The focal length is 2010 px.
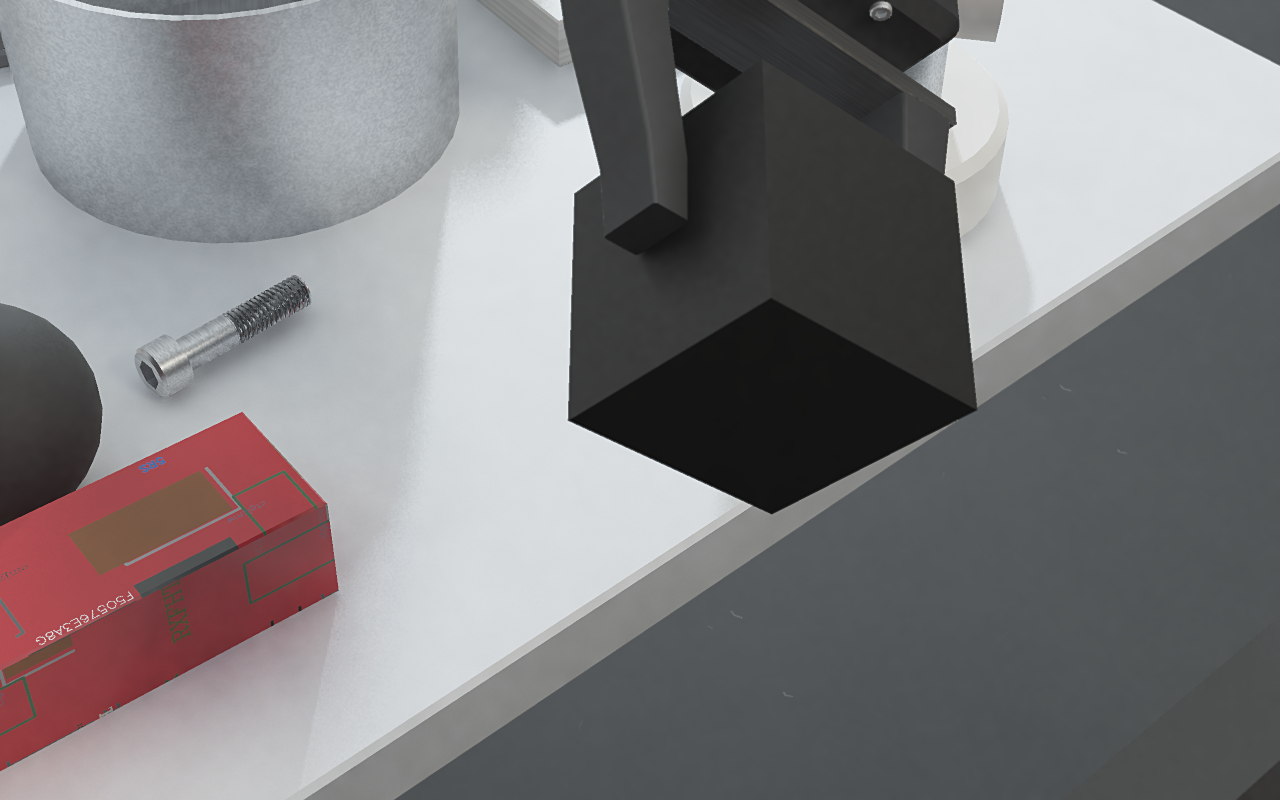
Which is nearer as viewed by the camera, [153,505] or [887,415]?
[887,415]

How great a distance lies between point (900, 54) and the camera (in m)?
0.46

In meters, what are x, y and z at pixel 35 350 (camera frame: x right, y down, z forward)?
(-0.176, -0.014, 0.585)

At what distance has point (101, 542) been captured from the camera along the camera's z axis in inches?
22.12

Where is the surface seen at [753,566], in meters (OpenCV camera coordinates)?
(0.081, 0.119, 1.431)

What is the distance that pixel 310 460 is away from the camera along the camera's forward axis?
64.2cm

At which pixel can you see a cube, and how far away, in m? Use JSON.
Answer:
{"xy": [776, 302], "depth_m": 0.365}

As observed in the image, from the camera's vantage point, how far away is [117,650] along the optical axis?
0.55m

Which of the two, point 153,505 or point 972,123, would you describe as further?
point 972,123

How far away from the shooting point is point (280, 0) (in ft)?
2.73

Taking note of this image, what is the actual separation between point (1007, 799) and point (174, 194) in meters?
0.78

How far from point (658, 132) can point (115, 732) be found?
10.52 inches

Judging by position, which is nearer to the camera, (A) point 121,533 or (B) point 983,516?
(A) point 121,533

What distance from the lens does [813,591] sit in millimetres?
1415

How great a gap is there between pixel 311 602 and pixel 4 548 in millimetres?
90

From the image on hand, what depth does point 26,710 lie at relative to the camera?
54.4 centimetres

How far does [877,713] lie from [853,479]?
0.70m

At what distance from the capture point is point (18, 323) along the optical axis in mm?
589
